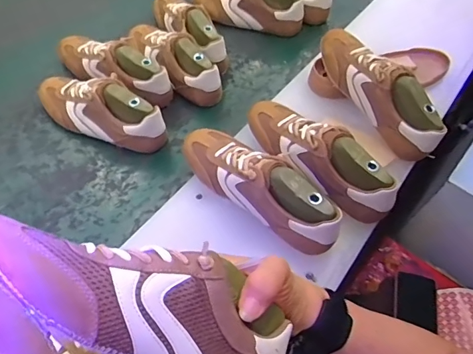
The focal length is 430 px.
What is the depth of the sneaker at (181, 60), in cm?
79.4
